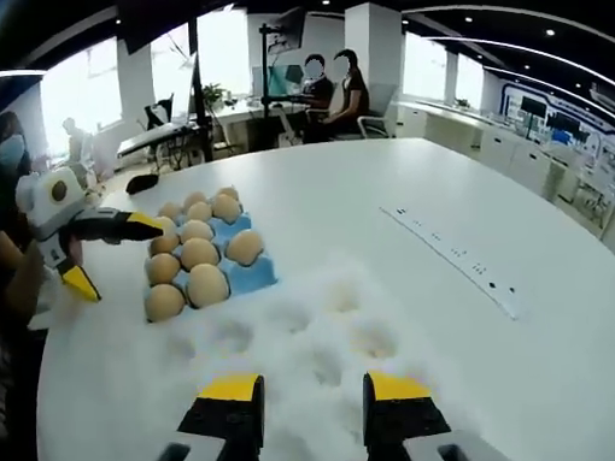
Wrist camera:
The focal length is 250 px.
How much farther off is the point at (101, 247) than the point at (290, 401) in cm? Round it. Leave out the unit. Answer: 21
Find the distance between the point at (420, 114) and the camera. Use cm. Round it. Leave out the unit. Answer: 267
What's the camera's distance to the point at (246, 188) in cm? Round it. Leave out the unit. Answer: 51
